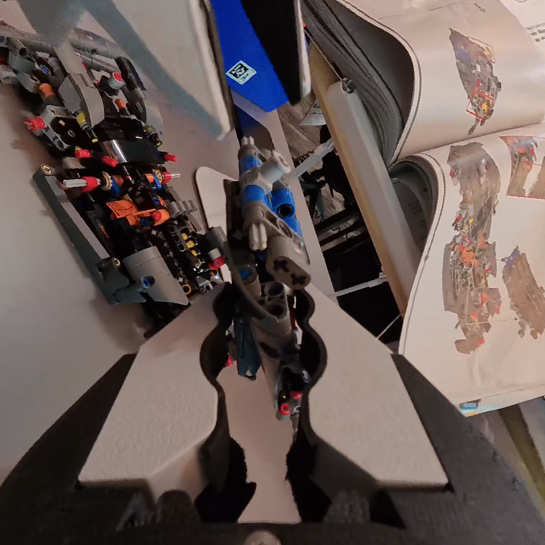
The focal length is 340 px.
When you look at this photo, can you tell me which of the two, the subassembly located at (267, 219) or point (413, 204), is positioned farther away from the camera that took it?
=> Point (413, 204).
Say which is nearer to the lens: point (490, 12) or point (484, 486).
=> Point (484, 486).
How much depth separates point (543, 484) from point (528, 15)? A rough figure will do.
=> 57 mm.
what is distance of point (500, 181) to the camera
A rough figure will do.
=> 299 mm.
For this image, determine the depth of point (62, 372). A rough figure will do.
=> 198 mm.
